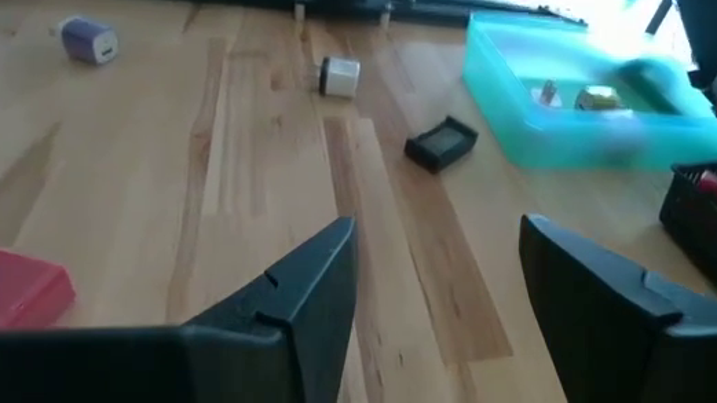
Q: in the gripper frame, how should the end effector translate to align with the red block at (x=15, y=293)?
(1) right 7.4 inches and down 2.8 inches (2) left 7.4 inches and down 2.8 inches (3) left 7.4 inches and up 2.8 inches (4) right 7.4 inches and up 2.8 inches
-> (2)
How much further along its pointing direction must the tool tip go to reach the level of the red block at (x=15, y=293)?
(1) 0.3 inches (2) 0.6 inches (3) 2.7 inches (4) 1.3 inches
-> (3)
